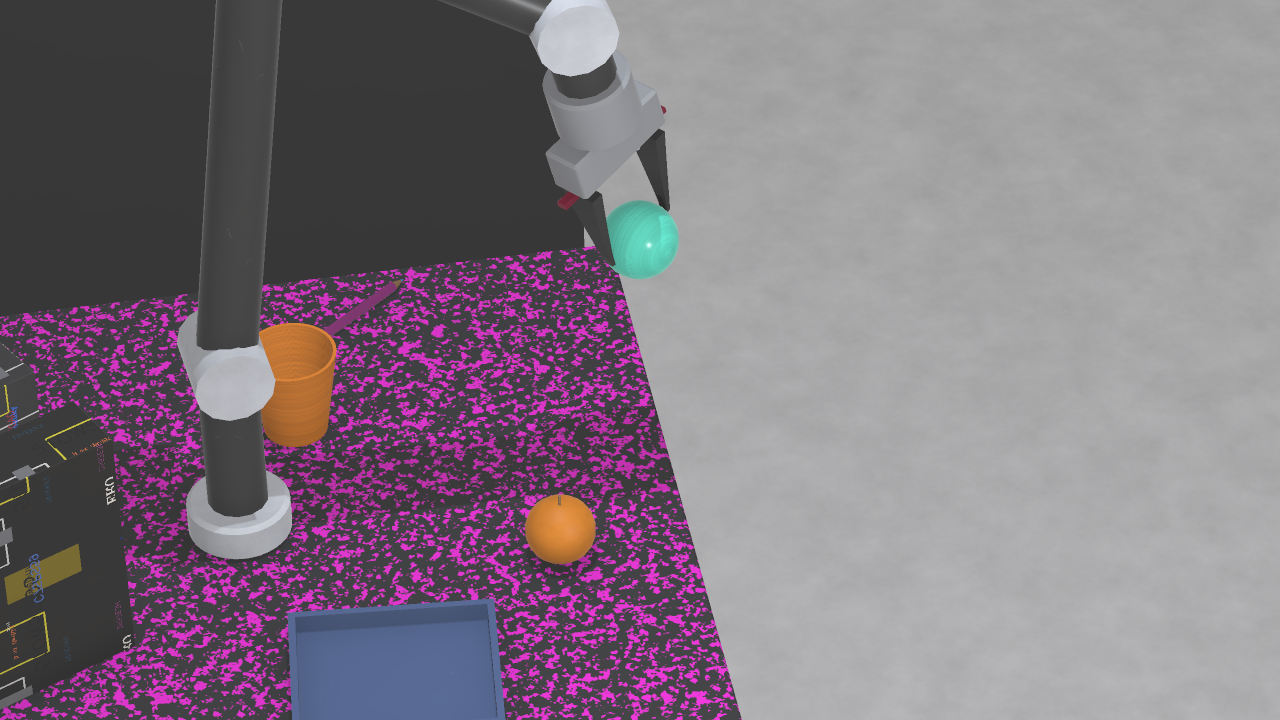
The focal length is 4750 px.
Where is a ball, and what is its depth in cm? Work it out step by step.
Position in the image: (642, 239)
Opposite edges: (641, 200), (644, 278)
Size in pixels = sqrt((644 - 641)^2 + (278 - 200)^2) = 78 px
Physical size: about 6.5 cm
Depth = focal length * physical size / size in pixels = 4750 * 6.5 / 78 = 395.8 cm
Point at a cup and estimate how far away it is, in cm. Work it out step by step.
Position in the image: (298, 383)
Opposite edges: (297, 323), (300, 446)
Size in pixels = sqrt((300 - 297)^2 + (446 - 323)^2) = 123 px
Physical size: about 10.7 cm
Depth = focal length * physical size / size in pixels = 4750 * 10.7 / 123 = 413.2 cm
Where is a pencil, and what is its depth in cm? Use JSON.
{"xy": [362, 308], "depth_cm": 428.0}
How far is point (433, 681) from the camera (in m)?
3.909
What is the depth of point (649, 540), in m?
4.045
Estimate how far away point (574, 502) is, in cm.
400.3
